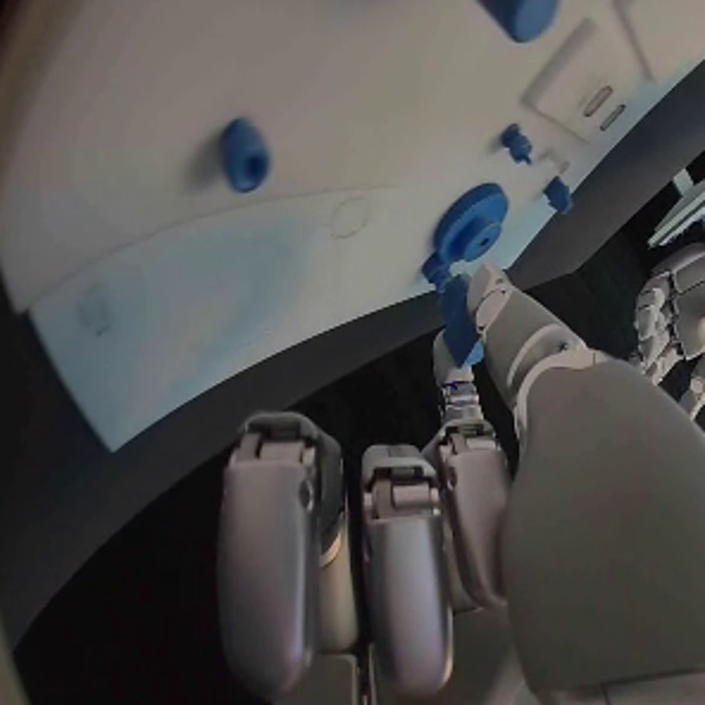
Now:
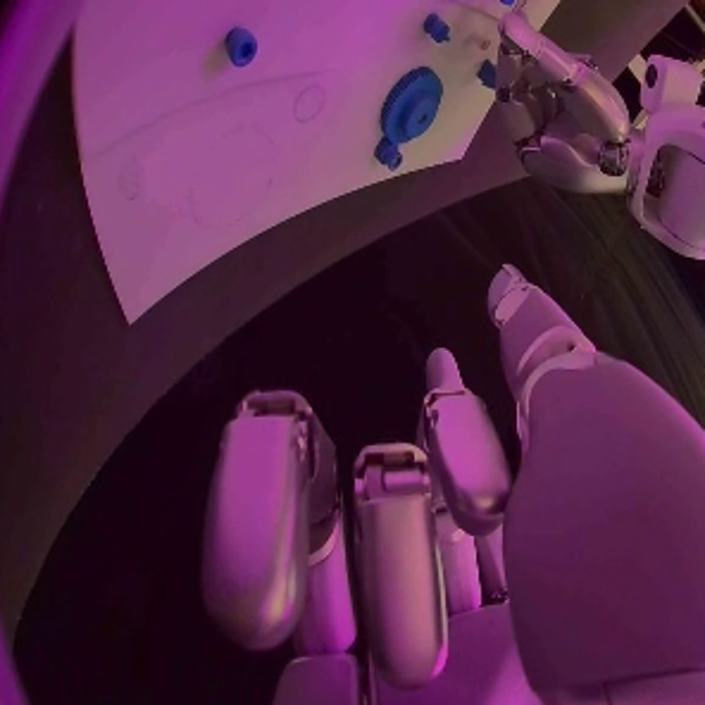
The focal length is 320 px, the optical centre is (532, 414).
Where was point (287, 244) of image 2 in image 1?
[308, 356]
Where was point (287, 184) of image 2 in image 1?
[313, 305]
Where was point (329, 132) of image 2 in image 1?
[371, 249]
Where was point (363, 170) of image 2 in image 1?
[404, 285]
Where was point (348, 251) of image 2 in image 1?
[377, 356]
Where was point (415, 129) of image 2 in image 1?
[474, 251]
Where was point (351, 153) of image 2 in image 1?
[393, 269]
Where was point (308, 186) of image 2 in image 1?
[339, 305]
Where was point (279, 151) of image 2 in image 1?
[306, 271]
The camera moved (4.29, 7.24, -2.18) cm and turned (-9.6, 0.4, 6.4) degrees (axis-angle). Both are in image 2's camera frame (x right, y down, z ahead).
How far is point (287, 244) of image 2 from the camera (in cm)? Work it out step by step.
In image 1: (308, 356)
Lens distortion: too large to triangulate
Estimated depth: about 22.3 cm
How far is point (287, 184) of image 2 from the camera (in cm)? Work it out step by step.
In image 1: (313, 305)
Lens distortion: too large to triangulate
Estimated depth: about 17.0 cm
